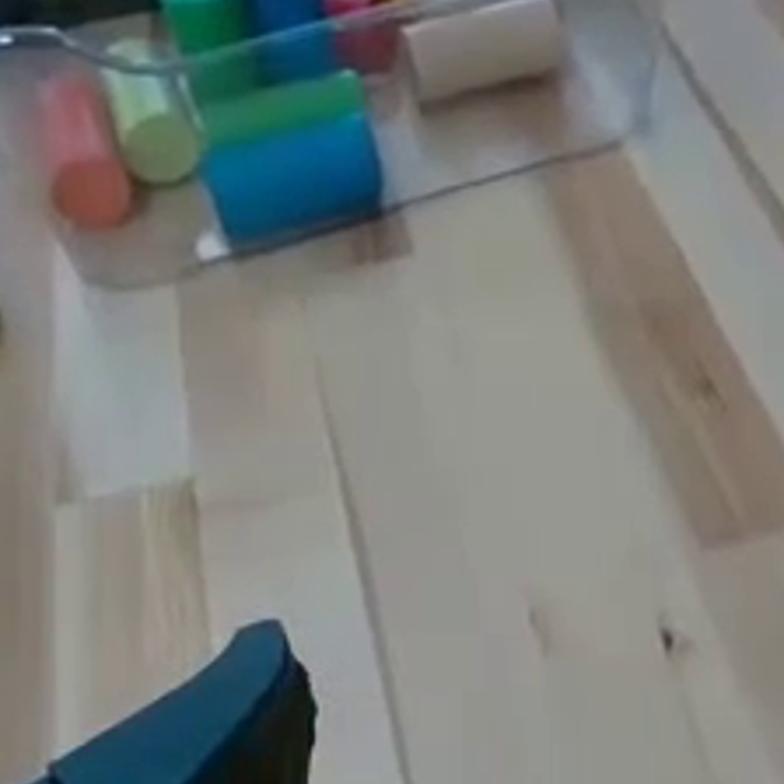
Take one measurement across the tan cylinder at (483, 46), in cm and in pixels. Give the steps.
Physical size ≈ 5.7 cm
Edge pixels: (410, 65), (560, 28)
Apparent size = √((560 - 410)² + (65 - 28)²) = 154 px
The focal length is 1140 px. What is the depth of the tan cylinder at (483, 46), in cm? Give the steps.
Depth = focal length × physical size / apparent size = 1140 × 5.7 / 154 = 42.2 cm
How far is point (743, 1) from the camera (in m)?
0.502
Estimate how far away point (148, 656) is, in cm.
31.6
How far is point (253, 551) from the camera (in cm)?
33.6
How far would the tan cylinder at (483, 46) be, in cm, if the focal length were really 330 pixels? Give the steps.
Depth = focal length × physical size / apparent size = 330 × 5.7 / 154 = 12.2 cm
